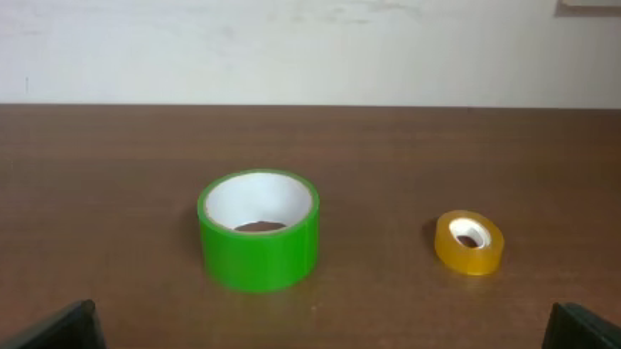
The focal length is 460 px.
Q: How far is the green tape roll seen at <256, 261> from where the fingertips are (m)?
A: 0.23m
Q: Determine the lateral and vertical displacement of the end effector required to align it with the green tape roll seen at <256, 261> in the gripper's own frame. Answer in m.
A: 0.05m to the left, 0.13m down
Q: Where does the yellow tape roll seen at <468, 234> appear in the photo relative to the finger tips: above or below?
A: Above
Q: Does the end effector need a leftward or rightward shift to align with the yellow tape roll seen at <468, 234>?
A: Right
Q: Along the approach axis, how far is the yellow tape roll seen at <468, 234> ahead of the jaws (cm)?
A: 25cm
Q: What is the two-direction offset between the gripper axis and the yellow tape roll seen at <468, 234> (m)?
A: 0.12m to the right, 0.15m down
